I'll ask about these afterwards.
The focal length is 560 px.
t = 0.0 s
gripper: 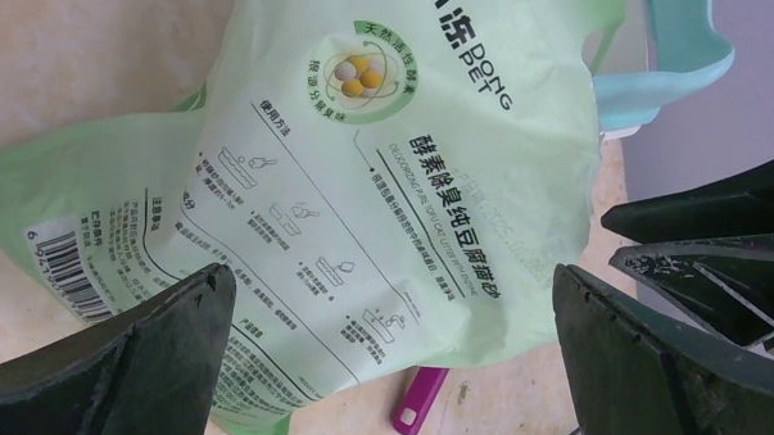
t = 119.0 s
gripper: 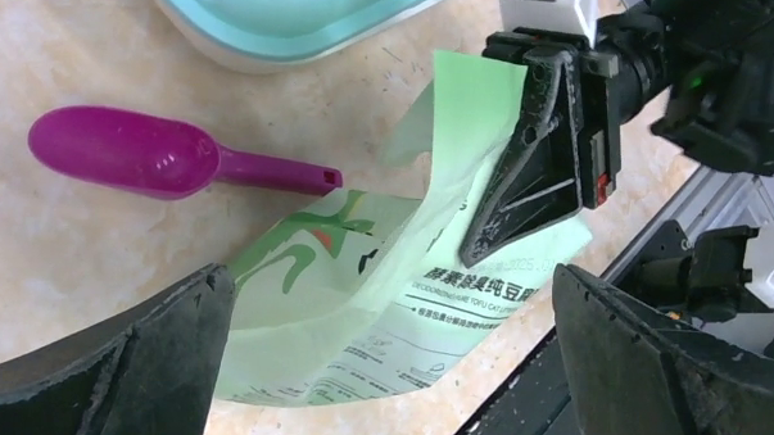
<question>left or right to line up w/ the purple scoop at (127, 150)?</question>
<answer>left</answer>
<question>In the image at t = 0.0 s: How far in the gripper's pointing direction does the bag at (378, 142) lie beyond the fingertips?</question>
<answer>roughly 10.4 cm</answer>
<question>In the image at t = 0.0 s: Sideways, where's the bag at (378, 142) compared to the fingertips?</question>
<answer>left by 0.6 cm</answer>
